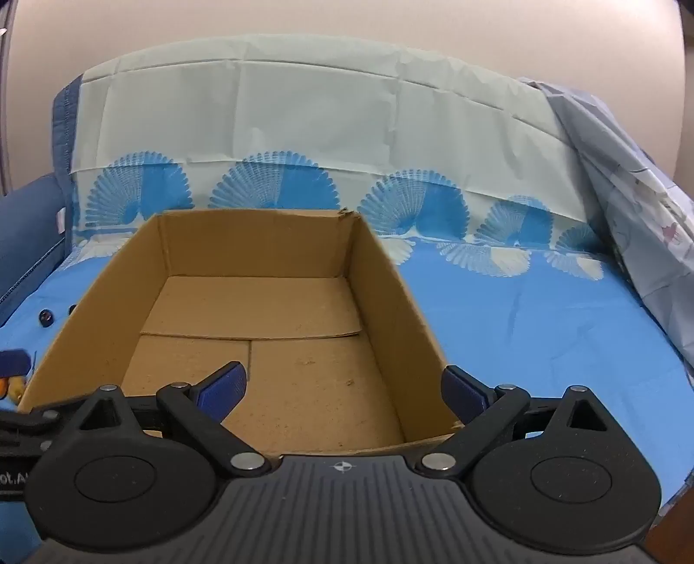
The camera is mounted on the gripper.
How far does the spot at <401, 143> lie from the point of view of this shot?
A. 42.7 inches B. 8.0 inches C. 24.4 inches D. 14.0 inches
C
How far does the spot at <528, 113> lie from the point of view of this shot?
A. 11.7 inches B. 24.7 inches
B
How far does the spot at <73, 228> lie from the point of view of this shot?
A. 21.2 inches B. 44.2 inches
A
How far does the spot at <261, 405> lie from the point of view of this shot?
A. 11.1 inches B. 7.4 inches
A
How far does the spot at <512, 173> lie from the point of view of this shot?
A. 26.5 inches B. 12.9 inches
A
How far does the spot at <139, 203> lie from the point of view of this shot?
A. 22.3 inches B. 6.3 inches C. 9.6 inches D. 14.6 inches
A
